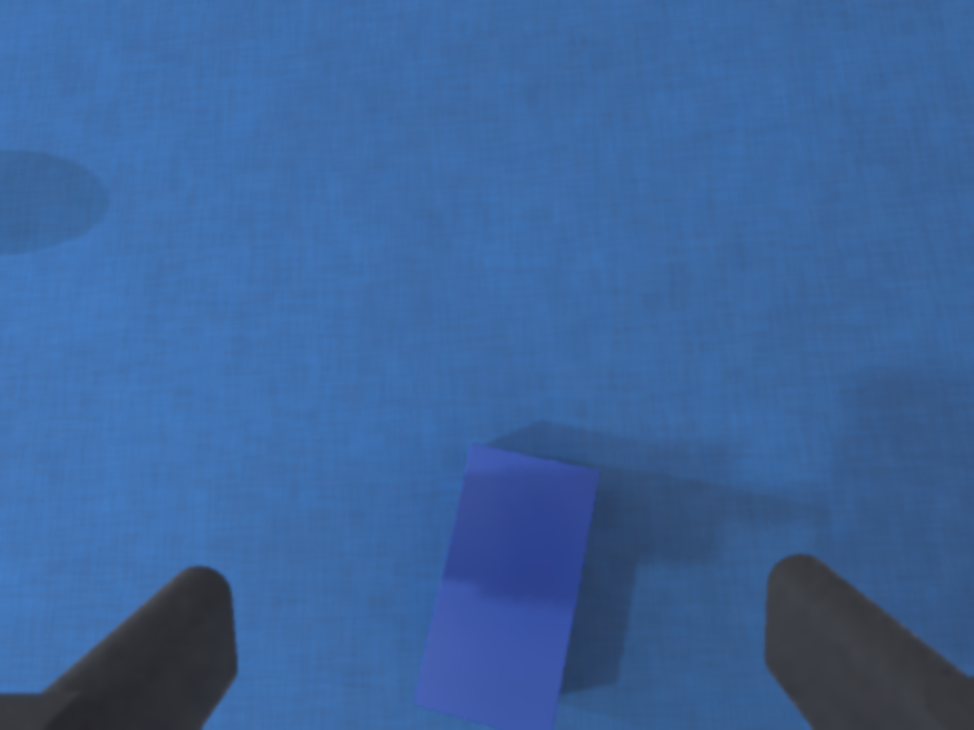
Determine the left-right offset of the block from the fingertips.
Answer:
That's 0.3 centimetres to the right.
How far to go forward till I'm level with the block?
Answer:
4.0 centimetres or so.
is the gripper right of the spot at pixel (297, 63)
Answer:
yep
